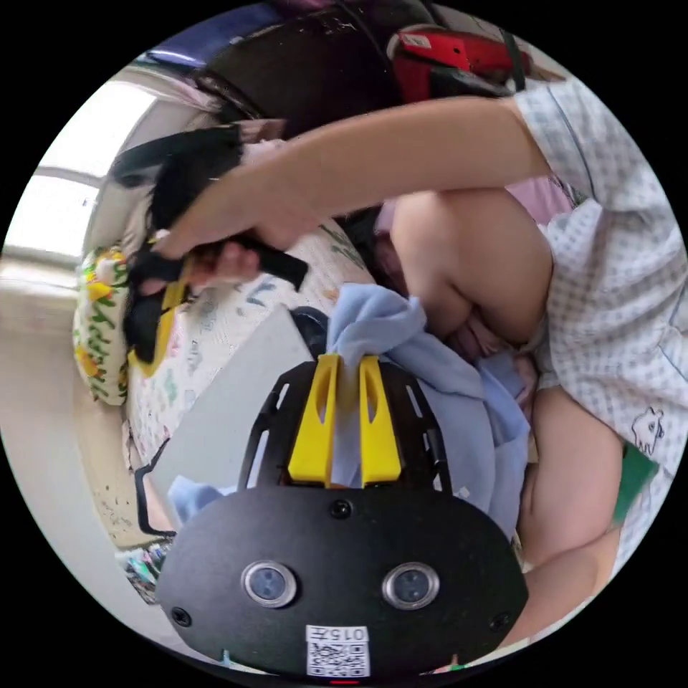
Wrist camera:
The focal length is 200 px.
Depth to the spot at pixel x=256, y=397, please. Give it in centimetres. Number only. 17.1
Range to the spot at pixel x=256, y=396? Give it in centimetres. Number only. 17.2
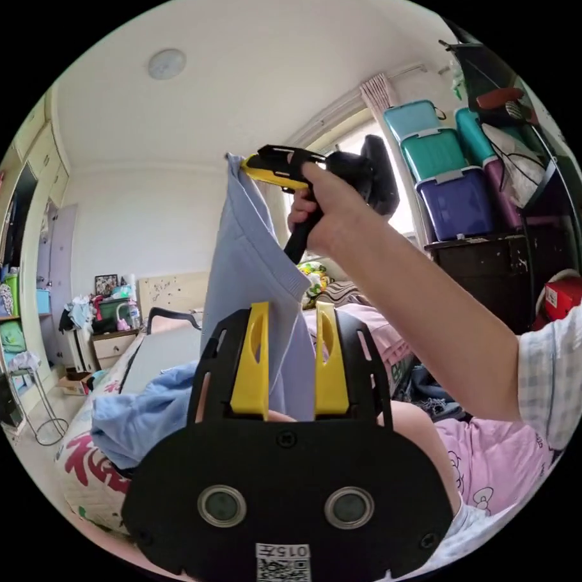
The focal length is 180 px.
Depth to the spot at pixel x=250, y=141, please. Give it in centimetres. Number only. 197.7
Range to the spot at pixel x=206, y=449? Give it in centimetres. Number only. 3.8
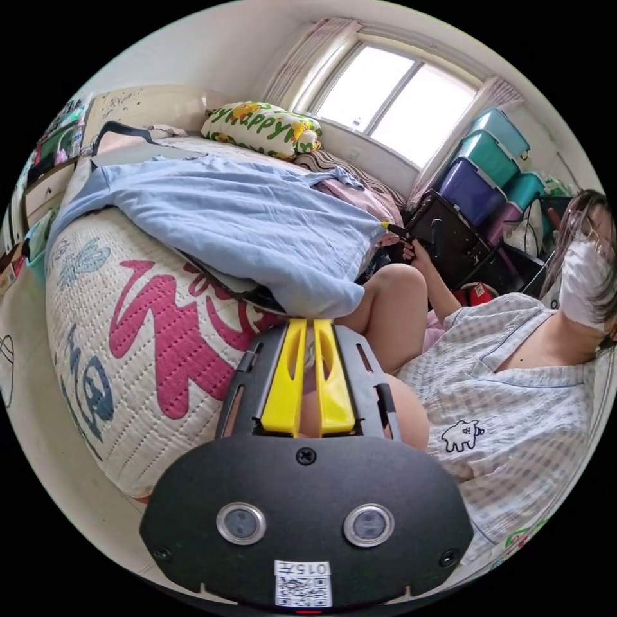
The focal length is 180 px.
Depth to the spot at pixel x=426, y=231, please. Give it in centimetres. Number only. 89.3
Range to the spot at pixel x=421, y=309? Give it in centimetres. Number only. 37.8
